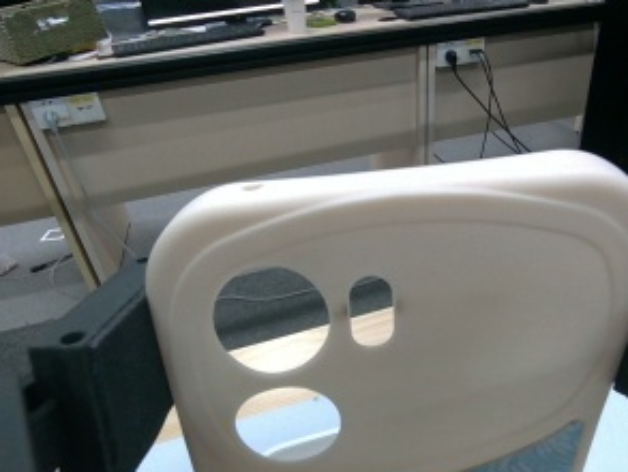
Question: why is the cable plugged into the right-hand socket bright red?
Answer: it's not red, it's black

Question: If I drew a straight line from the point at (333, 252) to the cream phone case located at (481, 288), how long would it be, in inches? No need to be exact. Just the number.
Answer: 1

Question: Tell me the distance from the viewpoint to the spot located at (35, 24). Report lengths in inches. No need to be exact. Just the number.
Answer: 54

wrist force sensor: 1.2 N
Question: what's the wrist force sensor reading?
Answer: the wrist force sensor reads 1.2 N.

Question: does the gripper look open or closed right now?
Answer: it looks at least partly open, with a pale phone case between its dark jaws.

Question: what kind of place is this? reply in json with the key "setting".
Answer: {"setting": "office"}

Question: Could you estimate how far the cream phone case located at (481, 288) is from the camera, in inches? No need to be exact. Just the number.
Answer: 3

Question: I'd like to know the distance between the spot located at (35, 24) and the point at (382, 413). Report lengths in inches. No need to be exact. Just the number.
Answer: 65

